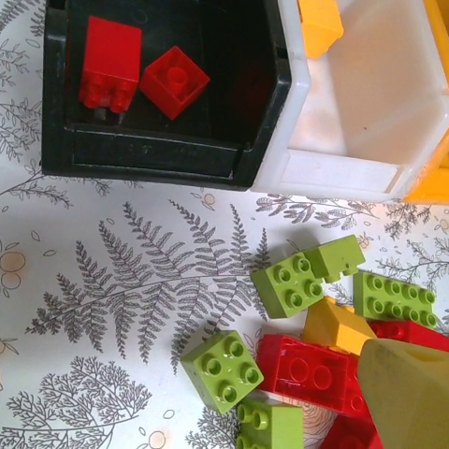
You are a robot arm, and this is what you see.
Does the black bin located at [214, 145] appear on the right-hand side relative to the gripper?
Yes
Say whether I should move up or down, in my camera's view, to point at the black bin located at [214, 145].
Up
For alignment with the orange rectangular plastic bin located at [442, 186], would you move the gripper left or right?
Right
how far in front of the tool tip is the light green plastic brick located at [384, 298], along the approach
13.8 centimetres
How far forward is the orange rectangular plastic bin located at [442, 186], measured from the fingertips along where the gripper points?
17.9 centimetres
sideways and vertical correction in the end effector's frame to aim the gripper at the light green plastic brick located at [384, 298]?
14.9 centimetres to the right, then 8.6 centimetres down
